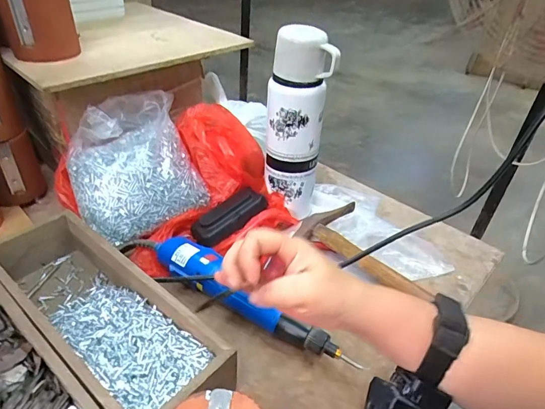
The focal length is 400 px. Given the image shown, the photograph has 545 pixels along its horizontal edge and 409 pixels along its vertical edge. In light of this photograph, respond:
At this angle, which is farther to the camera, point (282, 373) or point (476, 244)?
point (476, 244)

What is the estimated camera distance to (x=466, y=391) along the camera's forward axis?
30.4 centimetres

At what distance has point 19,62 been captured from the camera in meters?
0.47

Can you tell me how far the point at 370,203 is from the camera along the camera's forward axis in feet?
2.06

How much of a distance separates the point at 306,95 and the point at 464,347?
32.1cm

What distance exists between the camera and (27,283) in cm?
45.0

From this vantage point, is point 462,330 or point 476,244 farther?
point 476,244

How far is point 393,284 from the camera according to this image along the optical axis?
486 millimetres

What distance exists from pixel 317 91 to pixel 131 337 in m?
0.34

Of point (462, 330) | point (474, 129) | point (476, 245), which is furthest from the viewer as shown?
point (474, 129)

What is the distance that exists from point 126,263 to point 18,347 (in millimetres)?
113

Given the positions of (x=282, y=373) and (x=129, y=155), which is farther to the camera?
(x=129, y=155)

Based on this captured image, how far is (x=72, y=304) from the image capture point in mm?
424

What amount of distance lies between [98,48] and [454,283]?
1.858 feet

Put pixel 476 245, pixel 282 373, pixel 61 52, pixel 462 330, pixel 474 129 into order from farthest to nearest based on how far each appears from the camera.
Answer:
pixel 474 129 → pixel 476 245 → pixel 61 52 → pixel 282 373 → pixel 462 330

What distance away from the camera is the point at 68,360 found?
0.32m

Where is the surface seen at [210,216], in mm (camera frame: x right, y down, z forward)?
(-84, 17, 545)

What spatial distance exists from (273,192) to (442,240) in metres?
0.26

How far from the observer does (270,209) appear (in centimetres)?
56.7

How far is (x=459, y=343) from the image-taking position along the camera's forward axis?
12.09 inches

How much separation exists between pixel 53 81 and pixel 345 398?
0.45m

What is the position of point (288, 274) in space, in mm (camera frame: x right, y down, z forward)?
(12, 53, 306)

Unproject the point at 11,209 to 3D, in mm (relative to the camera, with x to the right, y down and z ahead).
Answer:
(-364, 7, 558)
